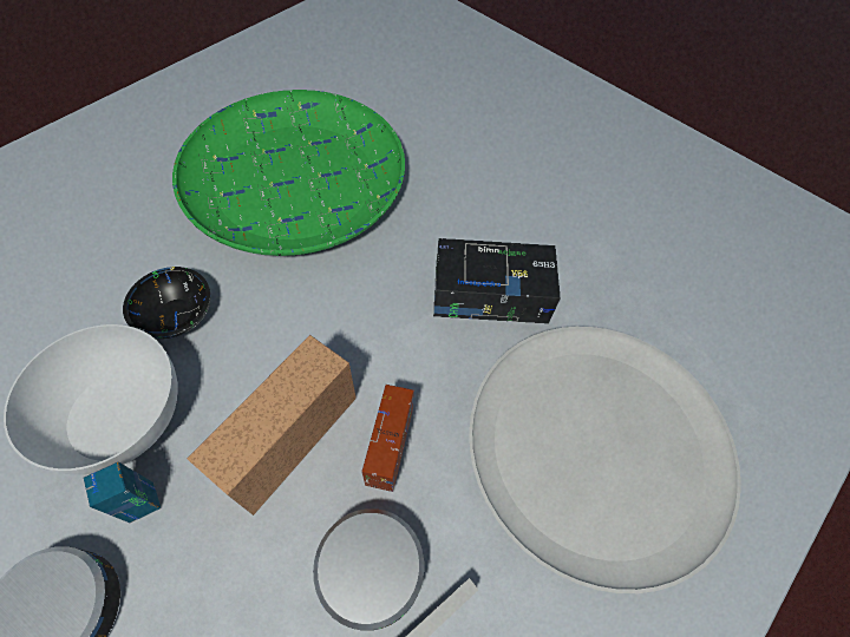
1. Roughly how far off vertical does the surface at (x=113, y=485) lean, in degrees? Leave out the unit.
90
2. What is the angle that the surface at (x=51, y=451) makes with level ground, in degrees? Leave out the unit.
59
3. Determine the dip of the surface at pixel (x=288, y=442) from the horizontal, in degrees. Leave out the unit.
90
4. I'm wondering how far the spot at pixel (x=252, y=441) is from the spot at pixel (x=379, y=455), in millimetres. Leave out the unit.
101
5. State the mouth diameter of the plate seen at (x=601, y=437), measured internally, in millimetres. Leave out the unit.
236
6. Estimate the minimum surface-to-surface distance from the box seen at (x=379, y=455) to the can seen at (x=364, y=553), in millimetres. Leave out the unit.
22
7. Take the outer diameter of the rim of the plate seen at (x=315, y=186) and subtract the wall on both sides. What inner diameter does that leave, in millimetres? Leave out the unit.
262
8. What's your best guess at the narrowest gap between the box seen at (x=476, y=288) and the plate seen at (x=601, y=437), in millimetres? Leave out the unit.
16
